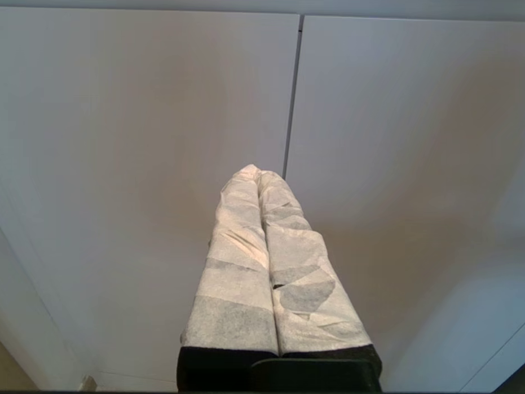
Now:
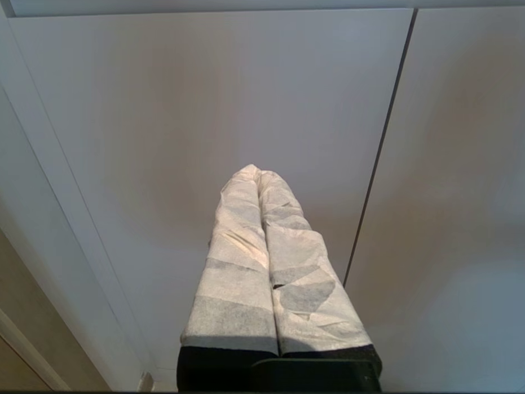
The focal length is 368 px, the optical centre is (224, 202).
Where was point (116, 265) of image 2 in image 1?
[49, 262]
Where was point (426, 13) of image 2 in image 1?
[316, 21]
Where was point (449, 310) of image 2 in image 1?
[376, 320]
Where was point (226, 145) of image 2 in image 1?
[142, 144]
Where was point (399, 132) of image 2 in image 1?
[306, 138]
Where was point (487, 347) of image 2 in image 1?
[417, 360]
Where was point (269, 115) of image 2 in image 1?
[180, 115]
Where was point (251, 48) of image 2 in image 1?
[155, 48]
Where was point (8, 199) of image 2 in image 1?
out of view
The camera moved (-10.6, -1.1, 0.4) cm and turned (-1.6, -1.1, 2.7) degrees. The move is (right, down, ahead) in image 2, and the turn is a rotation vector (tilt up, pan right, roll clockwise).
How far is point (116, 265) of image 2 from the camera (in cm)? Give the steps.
Same point in image 1: (49, 262)
Lens distortion: small
With the camera's turn undone = (49, 262) rotated by (1.6, 1.1, -2.7) degrees = (61, 259)
Shift in x = 61 - 116 = -55 px
Pixels from centre = 61 - 224 = -163 px
Depth = (focal length * move right - pixels from centre * move ahead) / shift = (368 * (-10.6) - (-163) * 0.4) / (-55) = (-3900.8 - (-65.2)) / (-55) = -3835.6 / (-55) = 69.7 cm
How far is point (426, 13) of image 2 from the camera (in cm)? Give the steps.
Same point in image 1: (316, 21)
Lens distortion: small
With the camera's turn undone = (316, 21) rotated by (1.6, 1.1, -2.7) degrees = (316, 3)
Shift in x = 316 - 426 = -110 px
Pixels from centre = 316 - 224 = 92 px
Depth = (focal length * move right - pixels from centre * move ahead) / shift = (368 * (-10.6) - 92 * 0.4) / (-110) = (-3900.8 - 36.8) / (-110) = -3937.6 / (-110) = 35.8 cm
